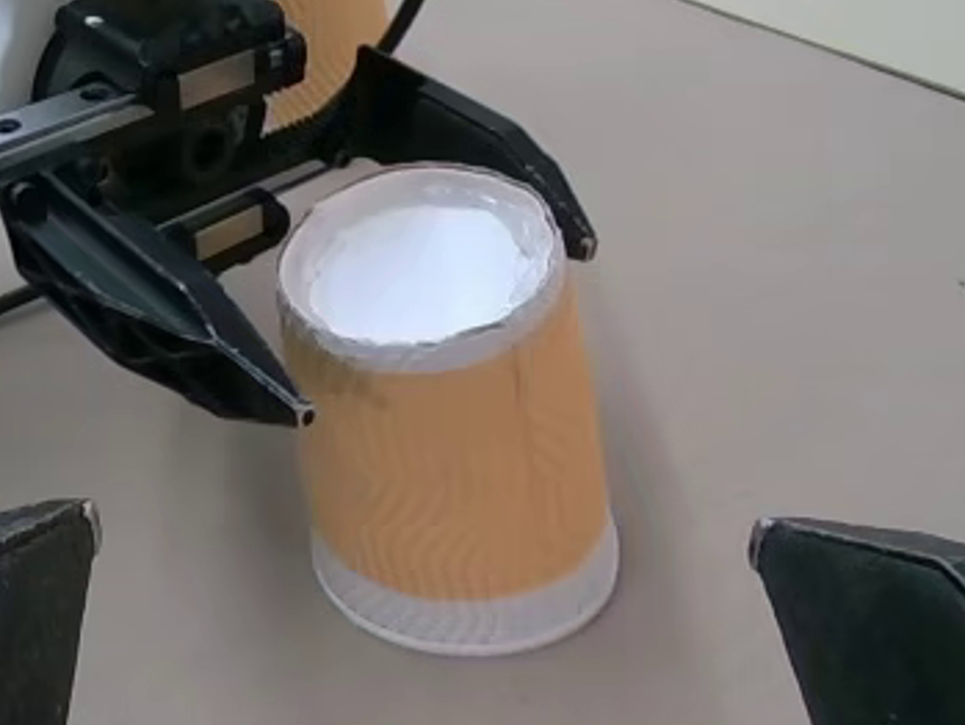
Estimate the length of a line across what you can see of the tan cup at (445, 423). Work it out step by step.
True size ≈ 10.2 cm
Endpoints: (405, 171), (482, 654)
Size in pixels = √((482 − 405)² + (654 − 171)²) = 489 px
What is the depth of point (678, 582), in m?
0.24
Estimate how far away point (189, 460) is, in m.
0.29
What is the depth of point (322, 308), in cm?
20.2
